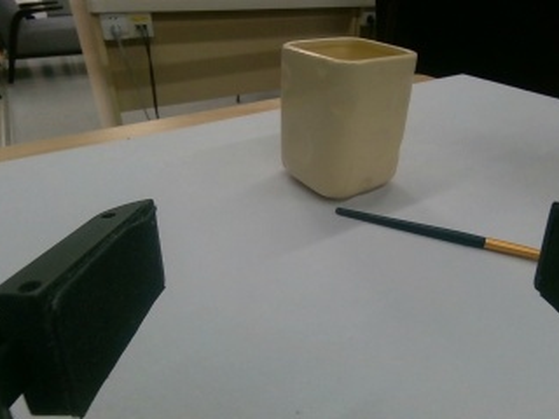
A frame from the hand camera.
Tell me the distance from the camera to point (191, 88). [centimeters] Format: JSON
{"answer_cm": 165.3}
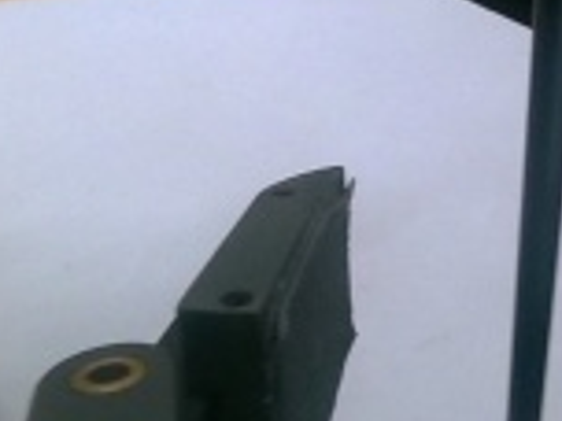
Tell me the distance from the camera to point (305, 312). [centimeters] Format: JSON
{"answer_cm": 8.5}
